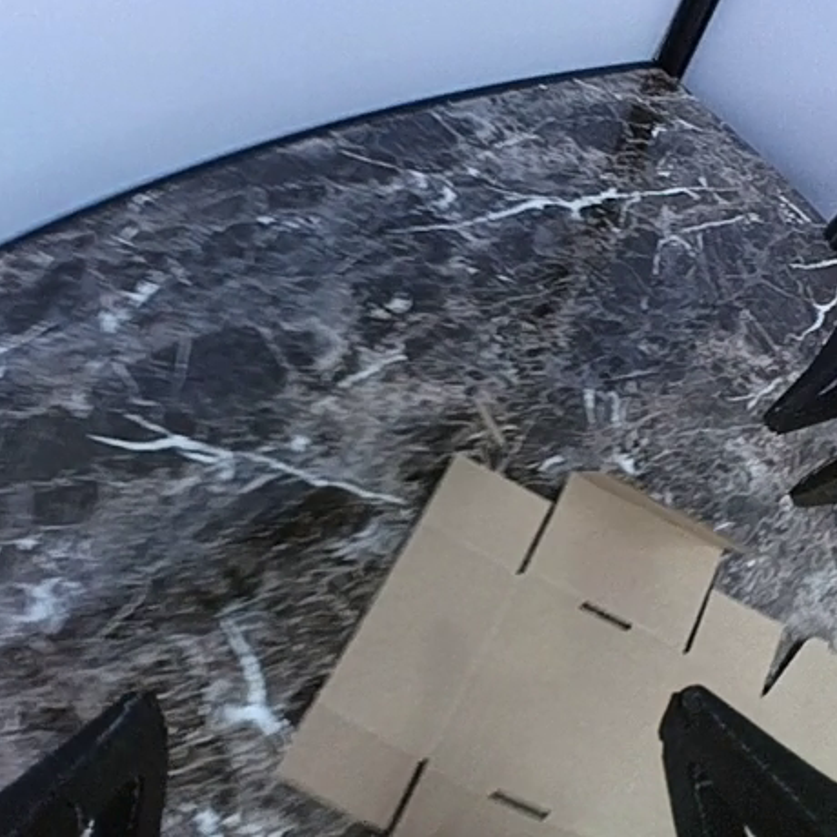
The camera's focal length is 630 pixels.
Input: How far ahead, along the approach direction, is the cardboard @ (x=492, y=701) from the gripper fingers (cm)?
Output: Around 12.9cm to go.
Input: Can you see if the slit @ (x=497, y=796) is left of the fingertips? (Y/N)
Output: N
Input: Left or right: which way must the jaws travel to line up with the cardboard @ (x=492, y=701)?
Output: Hmm, right.
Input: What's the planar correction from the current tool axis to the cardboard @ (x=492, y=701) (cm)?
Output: It's 3.7cm to the right and 15.3cm down in the gripper's frame.
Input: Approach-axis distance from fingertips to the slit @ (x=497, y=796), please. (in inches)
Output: 3.6in from the fingertips.
